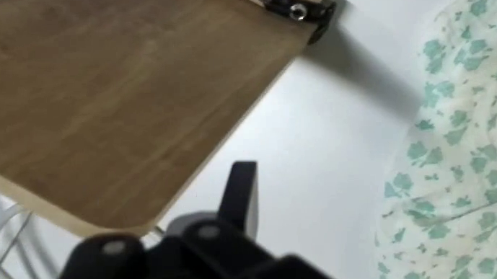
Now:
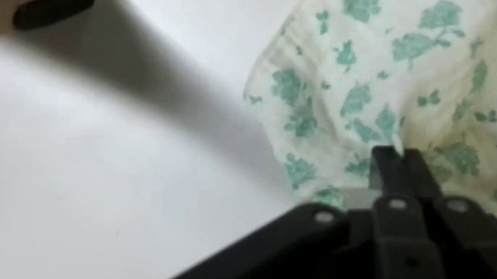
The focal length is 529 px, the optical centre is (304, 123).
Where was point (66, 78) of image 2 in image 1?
[306, 68]
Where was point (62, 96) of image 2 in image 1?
[303, 78]
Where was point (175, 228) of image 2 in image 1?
[362, 149]
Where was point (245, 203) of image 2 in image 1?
[403, 135]
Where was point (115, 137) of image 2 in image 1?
[332, 100]
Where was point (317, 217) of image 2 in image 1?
on the gripper
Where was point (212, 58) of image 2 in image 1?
[389, 57]
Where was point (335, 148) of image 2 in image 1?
[459, 103]
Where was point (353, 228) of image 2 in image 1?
on the gripper
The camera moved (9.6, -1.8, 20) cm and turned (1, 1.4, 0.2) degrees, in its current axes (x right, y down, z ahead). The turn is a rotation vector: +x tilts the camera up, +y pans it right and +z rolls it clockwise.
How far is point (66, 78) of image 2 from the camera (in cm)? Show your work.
Same point in image 1: (306, 68)
Lens distortion: small
Corrected for the turn = (306, 68) rotated by (-1, -1.4, -0.2) degrees = (293, 77)
Shift in x = 293 - 66 = 227 px
Pixels from centre = 293 - 304 = -11 px
Depth = (focal length · move right - pixels from centre · move ahead) / shift = (529 · 9.6 - (-11) · 20) / 227 = (5078.4 - (-220)) / 227 = 5298.4 / 227 = 23.3 cm
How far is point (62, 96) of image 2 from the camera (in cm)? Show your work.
Same point in image 1: (303, 78)
Lens distortion: small
Corrected for the turn = (303, 78) rotated by (-1, -1.4, -0.2) degrees = (290, 87)
Shift in x = 290 - 62 = 228 px
Pixels from centre = 290 - 304 = -14 px
Depth = (focal length · move right - pixels from centre · move ahead) / shift = (529 · 9.6 - (-14) · 20) / 228 = (5078.4 - (-280)) / 228 = 5358.4 / 228 = 23.5 cm
